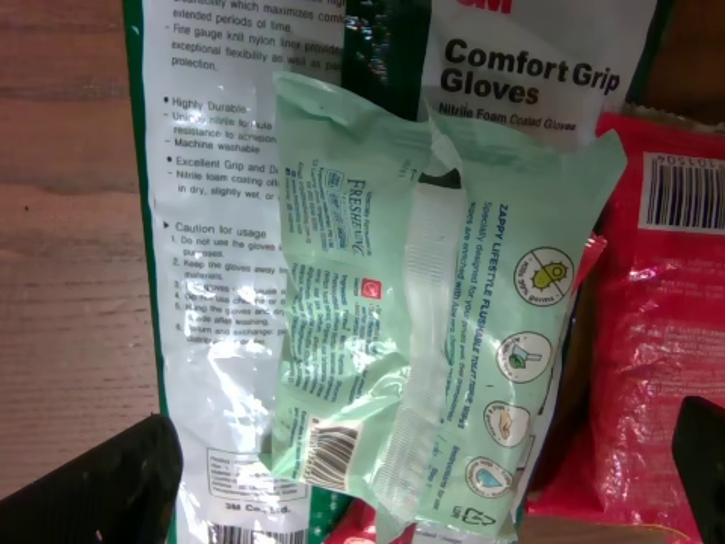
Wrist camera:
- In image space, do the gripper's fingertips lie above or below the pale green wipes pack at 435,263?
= below
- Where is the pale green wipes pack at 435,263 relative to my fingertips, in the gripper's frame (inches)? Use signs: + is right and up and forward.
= 0.2, 1.0, 1.2
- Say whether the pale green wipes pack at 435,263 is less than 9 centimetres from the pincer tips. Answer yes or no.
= yes
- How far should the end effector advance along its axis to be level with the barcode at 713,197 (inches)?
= 2.1
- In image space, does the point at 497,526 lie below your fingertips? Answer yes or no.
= yes
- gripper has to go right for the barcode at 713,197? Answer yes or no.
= yes
